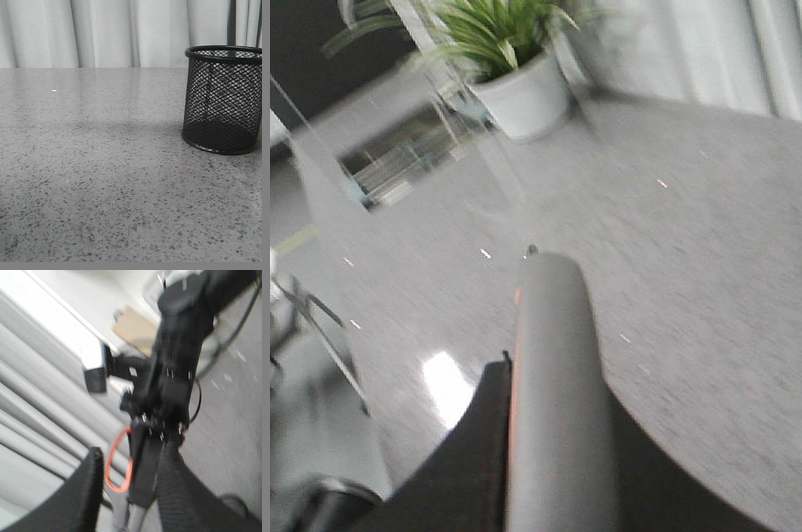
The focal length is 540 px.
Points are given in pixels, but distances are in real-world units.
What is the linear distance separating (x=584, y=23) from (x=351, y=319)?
2.097ft

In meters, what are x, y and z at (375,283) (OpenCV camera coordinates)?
(-0.260, 0.029, 0.884)

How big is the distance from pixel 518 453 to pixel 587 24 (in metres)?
0.993

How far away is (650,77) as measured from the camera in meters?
0.898

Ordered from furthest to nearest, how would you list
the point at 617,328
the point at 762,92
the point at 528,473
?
the point at 762,92, the point at 617,328, the point at 528,473

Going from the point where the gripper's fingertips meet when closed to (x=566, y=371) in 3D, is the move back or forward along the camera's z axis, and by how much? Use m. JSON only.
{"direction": "back", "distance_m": 0.039}

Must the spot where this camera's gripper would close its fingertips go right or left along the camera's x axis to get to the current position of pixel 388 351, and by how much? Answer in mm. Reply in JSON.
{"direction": "left", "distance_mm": 196}

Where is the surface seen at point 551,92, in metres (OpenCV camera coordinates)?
(0.027, -0.316, 0.983)

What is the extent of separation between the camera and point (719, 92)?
2.562ft

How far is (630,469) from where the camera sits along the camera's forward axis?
73mm

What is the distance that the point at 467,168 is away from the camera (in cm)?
108.0

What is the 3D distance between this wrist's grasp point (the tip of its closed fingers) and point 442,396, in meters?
0.512

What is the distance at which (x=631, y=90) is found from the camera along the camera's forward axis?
97.1 centimetres

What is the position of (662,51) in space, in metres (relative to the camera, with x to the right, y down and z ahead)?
(0.192, -0.328, 0.826)

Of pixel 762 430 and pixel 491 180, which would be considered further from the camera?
pixel 491 180

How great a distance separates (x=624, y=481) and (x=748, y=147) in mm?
696

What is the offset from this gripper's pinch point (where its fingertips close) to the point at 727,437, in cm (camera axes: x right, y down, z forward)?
(14.6, 10.2, 30.5)

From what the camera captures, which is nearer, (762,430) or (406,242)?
(762,430)

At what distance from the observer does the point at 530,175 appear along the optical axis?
92.7 cm

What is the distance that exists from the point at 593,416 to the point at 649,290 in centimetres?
51.4

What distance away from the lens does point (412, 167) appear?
4.089ft

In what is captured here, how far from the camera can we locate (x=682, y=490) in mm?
68

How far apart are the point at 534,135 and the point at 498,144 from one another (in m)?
0.109

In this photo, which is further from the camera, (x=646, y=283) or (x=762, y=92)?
(x=762, y=92)

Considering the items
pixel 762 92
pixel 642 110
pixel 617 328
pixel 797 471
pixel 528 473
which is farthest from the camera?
pixel 642 110

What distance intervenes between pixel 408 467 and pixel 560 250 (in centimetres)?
31.4

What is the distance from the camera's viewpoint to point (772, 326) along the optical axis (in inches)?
18.83
